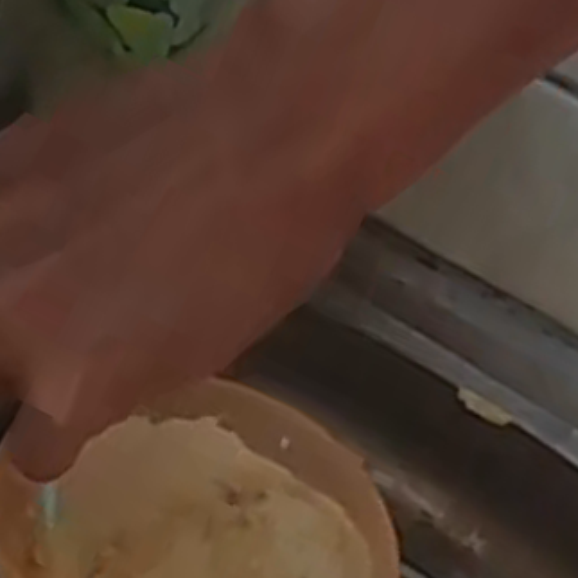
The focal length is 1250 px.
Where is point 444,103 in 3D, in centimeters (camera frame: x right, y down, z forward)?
(3.5, -4.2, 27.8)

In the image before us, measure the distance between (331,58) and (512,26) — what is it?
41mm

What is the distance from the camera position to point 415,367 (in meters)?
0.545

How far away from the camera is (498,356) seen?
0.534 metres

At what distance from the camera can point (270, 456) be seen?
0.448m

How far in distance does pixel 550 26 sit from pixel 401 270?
0.892ft

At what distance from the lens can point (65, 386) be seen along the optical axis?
29.2 cm

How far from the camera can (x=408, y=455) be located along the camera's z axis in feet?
1.913

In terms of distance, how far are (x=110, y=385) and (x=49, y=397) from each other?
1.4cm

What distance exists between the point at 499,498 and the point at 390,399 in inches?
2.72

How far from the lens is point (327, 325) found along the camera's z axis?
1.796ft

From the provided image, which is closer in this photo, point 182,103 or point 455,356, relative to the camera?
point 182,103

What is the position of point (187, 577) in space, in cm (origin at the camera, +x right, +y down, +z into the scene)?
(-3.6, 10.1, 44.7)

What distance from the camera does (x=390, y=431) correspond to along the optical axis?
576 mm

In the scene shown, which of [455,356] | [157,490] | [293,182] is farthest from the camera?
[455,356]

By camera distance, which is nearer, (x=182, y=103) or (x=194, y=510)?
(x=182, y=103)

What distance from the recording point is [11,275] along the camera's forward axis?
0.289 metres

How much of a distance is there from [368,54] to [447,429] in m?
0.305

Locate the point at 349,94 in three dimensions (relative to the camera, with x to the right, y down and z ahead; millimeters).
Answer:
(14, -44, 278)

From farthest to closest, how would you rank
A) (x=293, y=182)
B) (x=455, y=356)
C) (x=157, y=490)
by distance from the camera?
(x=455, y=356) → (x=157, y=490) → (x=293, y=182)

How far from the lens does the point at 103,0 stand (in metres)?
0.533

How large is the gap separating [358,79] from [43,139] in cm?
7.6

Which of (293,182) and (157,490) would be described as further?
(157,490)
